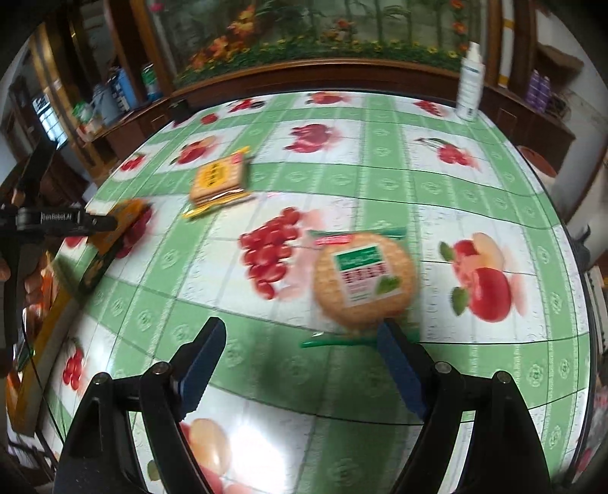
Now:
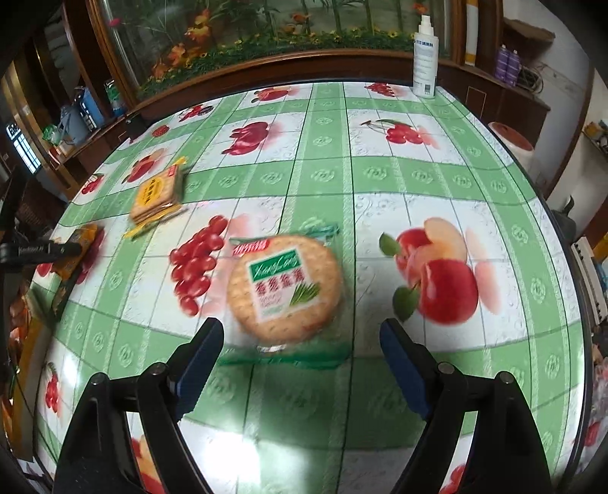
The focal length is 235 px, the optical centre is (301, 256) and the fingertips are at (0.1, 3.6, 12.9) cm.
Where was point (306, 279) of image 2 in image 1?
[389, 272]
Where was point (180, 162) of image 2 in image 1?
[243, 151]
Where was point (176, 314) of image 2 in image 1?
[249, 296]
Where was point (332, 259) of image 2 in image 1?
[407, 258]
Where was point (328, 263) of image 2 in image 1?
[404, 261]
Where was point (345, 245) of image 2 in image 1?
[411, 248]
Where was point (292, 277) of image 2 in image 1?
[376, 270]
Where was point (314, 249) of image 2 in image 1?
[392, 248]
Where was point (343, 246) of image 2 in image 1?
[409, 249]
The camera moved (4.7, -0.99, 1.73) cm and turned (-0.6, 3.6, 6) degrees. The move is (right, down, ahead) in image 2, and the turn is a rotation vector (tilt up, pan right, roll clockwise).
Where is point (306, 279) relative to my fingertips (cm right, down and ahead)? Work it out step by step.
Same point in image 1: (389, 272)
Lens distortion: small
Without the rotation = (389, 272) rotated by (0.6, -3.6, -6) degrees = (374, 261)
Disparity in x = 374 - 306 = 68 px
Pixels from centre = 374 - 301 = 73 px
Depth = (focal length * move right - pixels from centre * move ahead) / disparity = (235 * 4.7 - 73 * 1.73) / 68 = (1104.5 - 126.29) / 68 = 978.21 / 68 = 14.4 cm
Right of the camera = (x - centre x) * depth / focal length = (306 - 301) * 14.4 / 235 = 0.3 cm
Down from the camera = (y - centre y) * depth / focal length = (279 - 256) * 14.4 / 235 = 1.4 cm
Offset = (right, down, depth) - fingertips = (0.3, 1.4, 14.4) - (0.1, 3.6, 12.9) = (0.2, -2.2, 1.5) cm
Would the fingertips close on that exact spot? no
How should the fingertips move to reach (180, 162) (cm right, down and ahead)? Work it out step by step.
Same point in image 1: (243, 151)
Lens distortion: too large to triangulate
Depth ≈ 24.9 cm
Right of the camera ≈ -15.1 cm
Down from the camera ≈ -11.8 cm
Offset = (right, down, depth) - fingertips = (-15.1, -11.8, 24.9) - (0.1, 3.6, 12.9) = (-15.2, -15.4, 12.0) cm
Would the fingertips close on that exact spot? no
